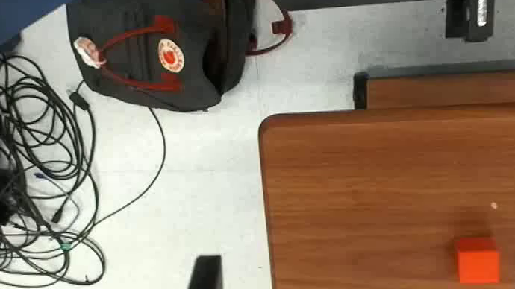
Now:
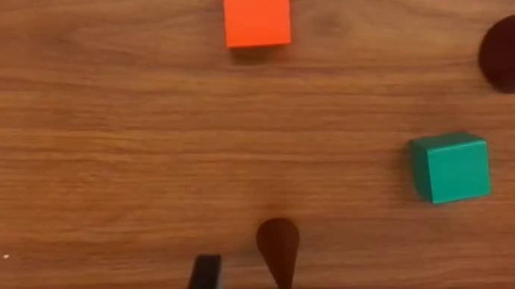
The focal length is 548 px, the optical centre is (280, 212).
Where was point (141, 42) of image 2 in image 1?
[402, 264]
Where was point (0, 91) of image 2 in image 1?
[319, 287]
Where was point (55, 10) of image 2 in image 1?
[353, 248]
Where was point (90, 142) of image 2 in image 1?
out of view
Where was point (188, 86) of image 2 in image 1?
[429, 287]
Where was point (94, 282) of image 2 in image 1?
out of view
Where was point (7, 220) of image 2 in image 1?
out of view
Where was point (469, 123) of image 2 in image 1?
out of view
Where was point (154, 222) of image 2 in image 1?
out of view
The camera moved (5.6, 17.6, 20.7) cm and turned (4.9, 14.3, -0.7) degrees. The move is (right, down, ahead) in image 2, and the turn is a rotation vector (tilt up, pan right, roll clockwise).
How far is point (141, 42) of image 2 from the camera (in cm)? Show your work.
In image 1: (402, 264)
Lens distortion: small
With the camera's turn undone = (402, 264) rotated by (-4.9, -14.3, 0.7) degrees = (263, 311)
Disparity in y = 311 - 42 = 269 px
Pixels from centre = 311 - 212 = 99 px
Depth = (focal length × move down - pixels from centre × move ahead) / disparity = (548 × 17.6 - 99 × 20.7) / 269 = (9644.8 - 2049.3) / 269 = 7595.5 / 269 = 28.2 cm
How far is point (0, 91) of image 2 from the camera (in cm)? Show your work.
In image 1: (319, 287)
Lens distortion: small
With the camera's turn undone = (319, 287) rotated by (-4.9, -14.3, 0.7) degrees = (179, 337)
Disparity in y = 337 - 91 = 246 px
Pixels from centre = 337 - 212 = 125 px
Depth = (focal length × move down - pixels from centre × move ahead) / disparity = (548 × 17.6 - 125 × 20.7) / 246 = (9644.8 - 2587.5) / 246 = 7057.3 / 246 = 28.7 cm
